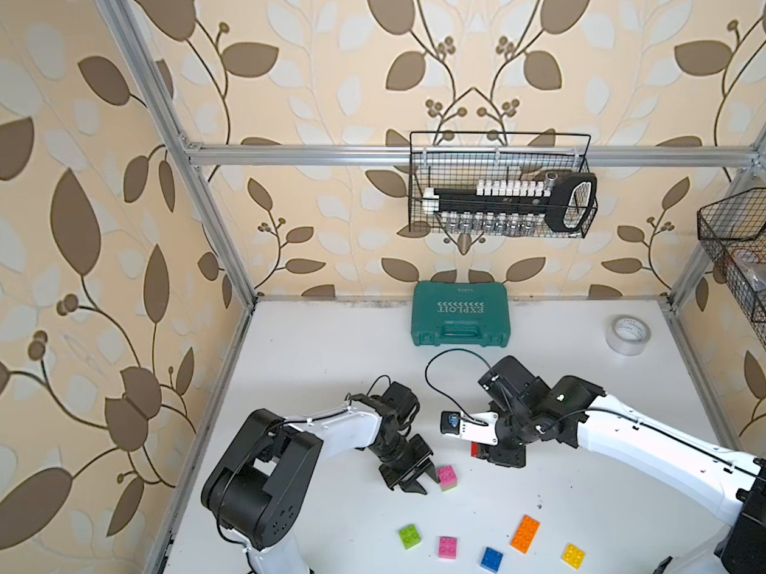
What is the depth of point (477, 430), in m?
0.700
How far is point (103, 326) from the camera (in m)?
0.760
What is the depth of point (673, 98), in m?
0.855
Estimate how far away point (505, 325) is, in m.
1.128
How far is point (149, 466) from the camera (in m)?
0.865
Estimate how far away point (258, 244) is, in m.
1.138
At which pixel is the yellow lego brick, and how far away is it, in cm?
(572, 555), 81.4 cm
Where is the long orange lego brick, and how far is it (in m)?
(525, 530), 0.838 m
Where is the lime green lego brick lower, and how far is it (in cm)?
(409, 536), 82.4 cm
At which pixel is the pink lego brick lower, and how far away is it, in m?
(447, 545), 0.820 m
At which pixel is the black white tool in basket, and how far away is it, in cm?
(568, 202), 85.2 cm
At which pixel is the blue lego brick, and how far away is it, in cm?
(491, 559), 80.2 cm
